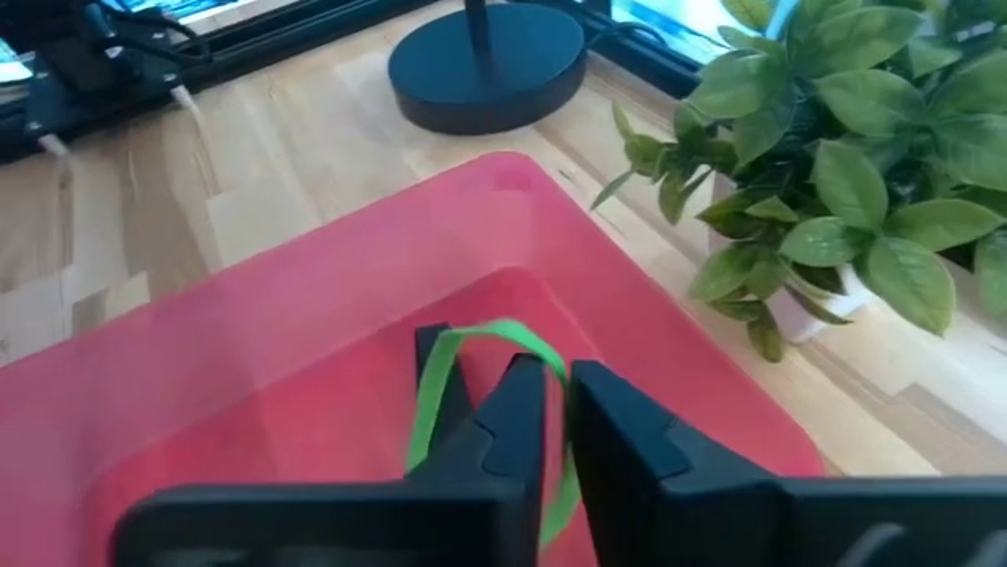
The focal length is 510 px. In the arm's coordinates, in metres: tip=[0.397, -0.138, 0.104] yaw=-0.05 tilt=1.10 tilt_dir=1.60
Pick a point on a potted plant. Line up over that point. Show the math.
Potted plant: pixel (833, 158)
Spot straight below the gripper: (588, 532)
Offset right in the image: about 0.078 m
Offset up in the image: about 0.057 m
Image right, in the arm's axes = (cos(yaw), sin(yaw)) = (cos(-0.05), sin(-0.05)) = (0.999, -0.050)
Image up, in the arm's axes = (-sin(yaw), cos(yaw)) = (0.050, 0.999)
Move = offset right * image right + offset up * image up = 0.078 * (0.999, -0.050) + 0.057 * (0.050, 0.999) = (0.081, 0.053) m
Goal = tip + move = (0.397, -0.138) + (0.081, 0.053) = (0.478, -0.085) m
Length of the move = sqrt(0.081^2 + 0.053^2) = 0.097 m
Lined up already (within 0.02 m)? 0.097 >= 0.02, so no
